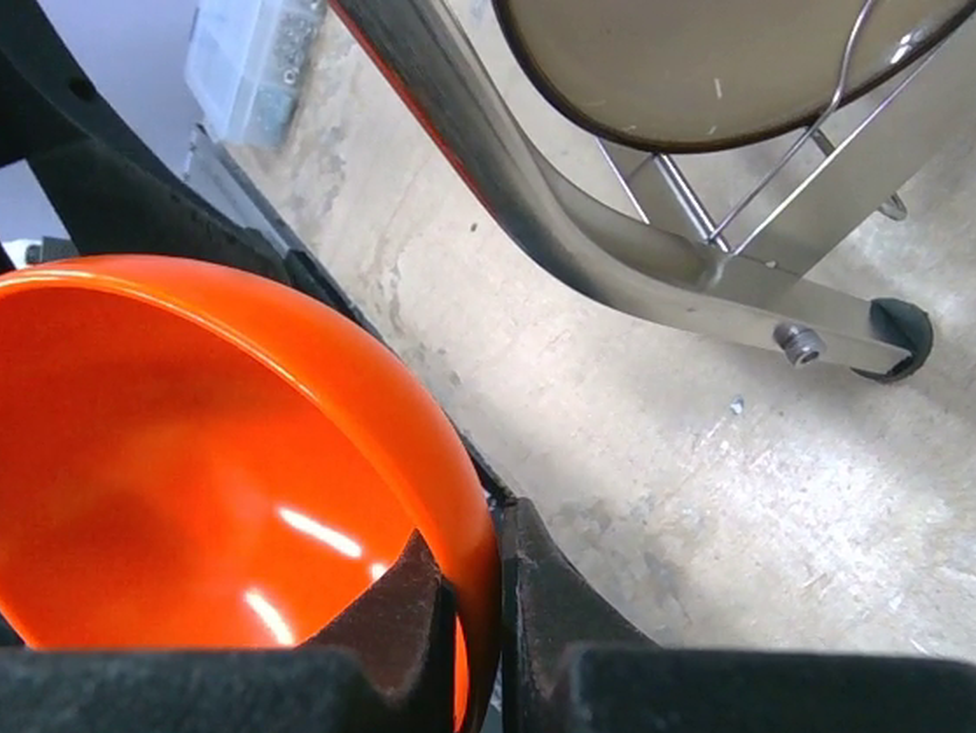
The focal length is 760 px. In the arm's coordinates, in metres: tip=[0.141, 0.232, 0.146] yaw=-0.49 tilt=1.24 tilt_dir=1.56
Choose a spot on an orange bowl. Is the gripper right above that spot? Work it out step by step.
Orange bowl: pixel (209, 450)
Going straight down, the gripper lands at: (838, 508)
Error right in the image ≈ -0.042 m
Error up in the image ≈ 0.013 m
Image right, in the arm's axes = (cos(yaw), sin(yaw)) = (cos(-0.49), sin(-0.49)) = (0.882, -0.471)
Image up, in the arm's axes = (-sin(yaw), cos(yaw)) = (0.471, 0.882)
Move = error right × image right + error up × image up = -0.042 × (0.882, -0.471) + 0.013 × (0.471, 0.882) = (-0.031, 0.031) m
Target = tip + move = (0.141, 0.232) + (-0.031, 0.031) = (0.110, 0.263) m
Length of the move = √((-0.031)² + 0.031²) = 0.044 m
Lined up (within 0.02 m)? 0.044 ≥ 0.02, so no
